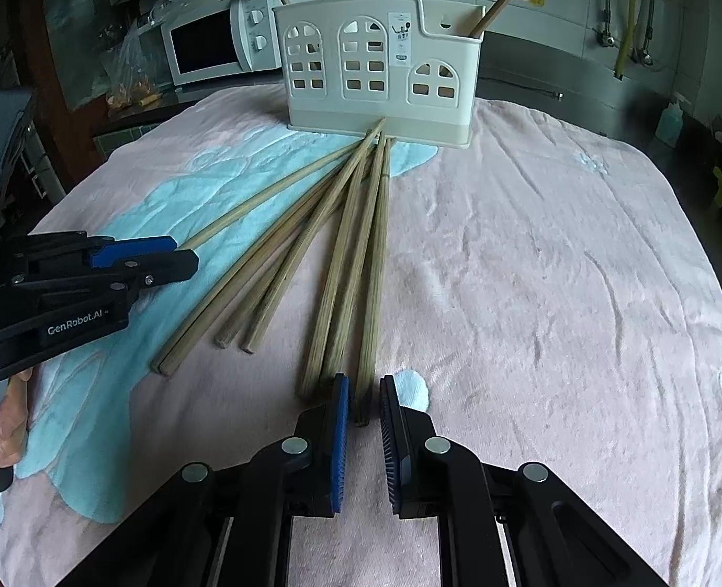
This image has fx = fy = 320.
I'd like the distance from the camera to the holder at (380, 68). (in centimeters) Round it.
23 centimeters
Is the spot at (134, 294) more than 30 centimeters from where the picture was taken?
Nope
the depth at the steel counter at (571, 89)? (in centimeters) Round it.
65 centimeters
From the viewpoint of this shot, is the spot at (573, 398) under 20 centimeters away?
Yep
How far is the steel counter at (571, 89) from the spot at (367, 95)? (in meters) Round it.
0.84 meters
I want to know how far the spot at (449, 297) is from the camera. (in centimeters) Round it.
16 centimeters
